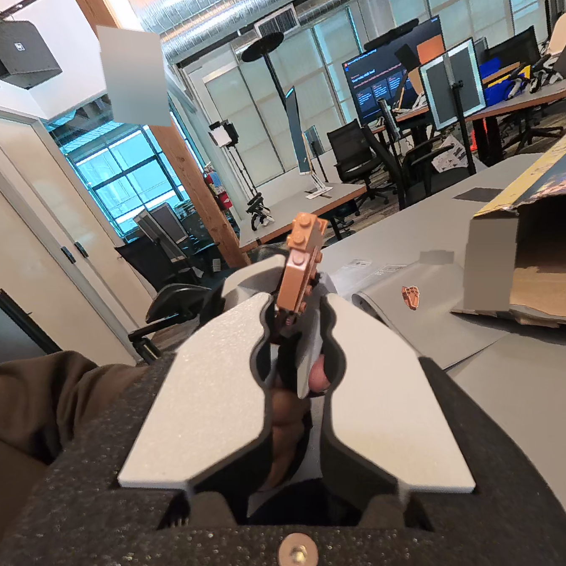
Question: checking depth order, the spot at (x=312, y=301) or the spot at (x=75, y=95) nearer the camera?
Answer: the spot at (x=312, y=301)

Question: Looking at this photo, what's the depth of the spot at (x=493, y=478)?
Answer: about 0.2 ft

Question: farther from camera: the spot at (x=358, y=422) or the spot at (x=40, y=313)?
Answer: the spot at (x=40, y=313)

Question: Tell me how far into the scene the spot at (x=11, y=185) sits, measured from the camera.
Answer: about 9.3 ft

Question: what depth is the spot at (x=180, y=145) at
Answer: about 9.4 ft

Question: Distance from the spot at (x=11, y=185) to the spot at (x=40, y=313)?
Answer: about 3.6 ft

